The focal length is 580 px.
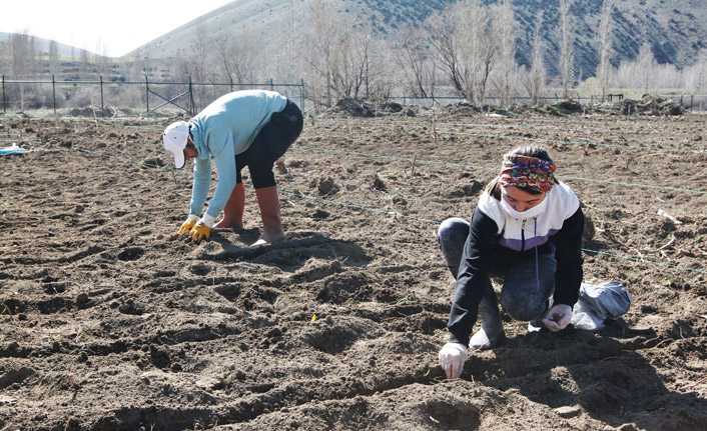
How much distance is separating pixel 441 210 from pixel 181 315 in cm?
332

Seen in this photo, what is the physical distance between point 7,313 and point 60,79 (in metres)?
56.6

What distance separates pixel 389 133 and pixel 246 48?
40.4 metres

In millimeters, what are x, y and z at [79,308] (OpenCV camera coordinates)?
(-1677, 570, 3533)

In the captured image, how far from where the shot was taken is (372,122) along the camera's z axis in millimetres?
17422

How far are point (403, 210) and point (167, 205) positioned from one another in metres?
2.52

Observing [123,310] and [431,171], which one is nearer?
[123,310]

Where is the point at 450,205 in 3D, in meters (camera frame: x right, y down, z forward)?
(1.03, -0.11, 6.16)

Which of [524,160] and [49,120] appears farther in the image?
[49,120]

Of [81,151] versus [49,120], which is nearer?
[81,151]

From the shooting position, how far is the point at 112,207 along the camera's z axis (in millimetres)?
6117

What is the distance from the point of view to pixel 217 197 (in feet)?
14.9

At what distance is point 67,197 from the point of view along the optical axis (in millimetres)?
6645

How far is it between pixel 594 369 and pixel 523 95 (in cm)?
4560

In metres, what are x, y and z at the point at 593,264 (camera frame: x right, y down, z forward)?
(1.81, 0.37, 4.36)

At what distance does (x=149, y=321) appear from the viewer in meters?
3.29

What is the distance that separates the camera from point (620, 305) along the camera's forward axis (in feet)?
10.6

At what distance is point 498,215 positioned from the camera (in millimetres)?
2775

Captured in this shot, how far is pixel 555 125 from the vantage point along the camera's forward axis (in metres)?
15.9

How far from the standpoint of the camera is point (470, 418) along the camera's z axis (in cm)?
251

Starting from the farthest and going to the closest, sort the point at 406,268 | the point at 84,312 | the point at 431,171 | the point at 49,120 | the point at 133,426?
1. the point at 49,120
2. the point at 431,171
3. the point at 406,268
4. the point at 84,312
5. the point at 133,426

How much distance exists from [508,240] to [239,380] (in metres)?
1.49

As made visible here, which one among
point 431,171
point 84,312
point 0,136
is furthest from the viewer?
point 0,136
